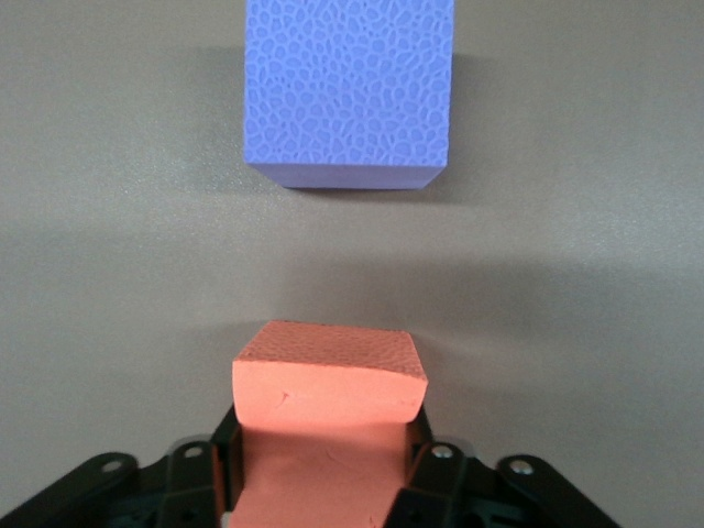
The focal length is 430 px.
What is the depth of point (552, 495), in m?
0.097
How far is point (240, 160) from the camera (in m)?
0.181
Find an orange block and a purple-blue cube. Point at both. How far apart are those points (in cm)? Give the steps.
Orange block: at (328, 396), depth ≈ 13.1 cm
Purple-blue cube: at (348, 76), depth ≈ 12.0 cm
Difference across the image ≈ 9.4 cm
Depth difference = 13.1 - 12.0 = 1.1 cm
Straight-line distance = sqrt(difference across the image^2 + depth difference^2) = sqrt(9.4^2 + 1.1^2) = 9.5 cm
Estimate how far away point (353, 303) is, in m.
0.185
